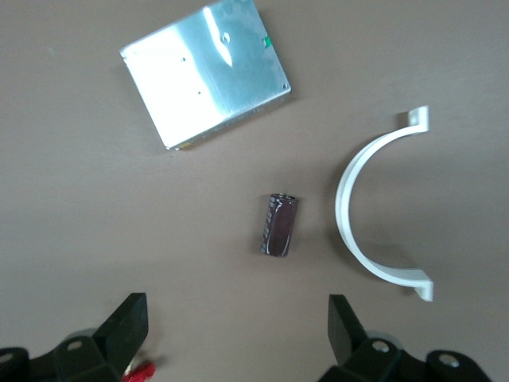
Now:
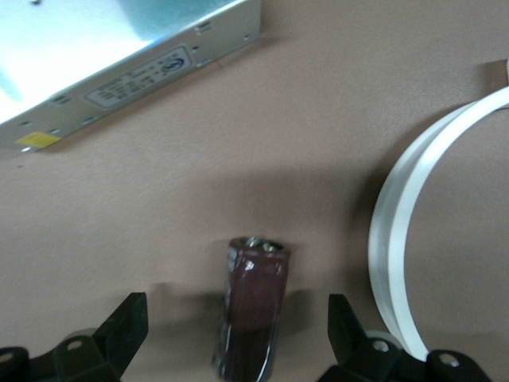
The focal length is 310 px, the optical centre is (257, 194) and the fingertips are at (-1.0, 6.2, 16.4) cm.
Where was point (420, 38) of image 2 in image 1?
[366, 100]
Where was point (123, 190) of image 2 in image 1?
[219, 169]
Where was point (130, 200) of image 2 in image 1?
[223, 174]
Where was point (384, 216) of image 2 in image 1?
[341, 187]
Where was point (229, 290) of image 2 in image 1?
[270, 215]
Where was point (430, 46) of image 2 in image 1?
[370, 104]
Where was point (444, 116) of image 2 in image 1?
[375, 139]
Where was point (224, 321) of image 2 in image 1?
[267, 229]
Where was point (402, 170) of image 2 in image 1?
[351, 165]
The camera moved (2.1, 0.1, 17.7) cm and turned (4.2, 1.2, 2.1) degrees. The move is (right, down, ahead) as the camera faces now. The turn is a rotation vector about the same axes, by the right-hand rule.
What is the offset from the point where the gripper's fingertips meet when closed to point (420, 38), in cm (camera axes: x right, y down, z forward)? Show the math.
Same point in image 1: (366, 100)
Lens distortion: small
With the camera's turn undone = (366, 100) rotated by (-4.2, -1.2, -2.1) degrees = (354, 121)
Shift in y = 121 − 38 = 83 px
Pixels from centre = 121 − 194 = -73 px
Depth = (focal length × move down − pixels from centre × move ahead) ÷ shift = (310 × 0.1 − (-73) × 17.7) ÷ 83 = (31 − (-1292.1)) ÷ 83 = 1323.1 ÷ 83 = 15.9 cm
Right of the camera ≈ 8.5 cm
Down from the camera ≈ -8.1 cm
Offset = (right, down, depth) − fingertips = (8.5, -8.1, 15.9) − (-1.0, 6.2, 16.4) = (9.5, -14.3, -0.5) cm
Is that point where the fingertips would close? no
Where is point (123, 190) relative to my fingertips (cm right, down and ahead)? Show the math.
Same point in image 1: (219, 169)
Lens distortion: small
With the camera's turn undone = (219, 169) rotated by (-4.2, -1.2, -2.1) degrees = (212, 193)
Shift in x = 212 − 123 = 89 px
Pixels from centre = 212 − 257 = -45 px
Depth = (focal length × move right − pixels from centre × move ahead) ÷ shift = (310 × 2.1 − (-45) × 17.7) ÷ 89 = (651 − (-796.5)) ÷ 89 = 1447.5 ÷ 89 = 16.3 cm
Right of the camera = (x − centre x) × depth ÷ focal length = (123 − 257) × 16.3 ÷ 310 = -7.0 cm
Down from the camera = (y − centre y) × depth ÷ focal length = (190 − 194) × 16.3 ÷ 310 = -0.2 cm
Offset = (right, down, depth) − fingertips = (-7.0, -0.2, 16.3) − (-1.0, 6.2, 16.4) = (-6.0, -6.4, -0.1) cm
Is that point where the fingertips would close? no
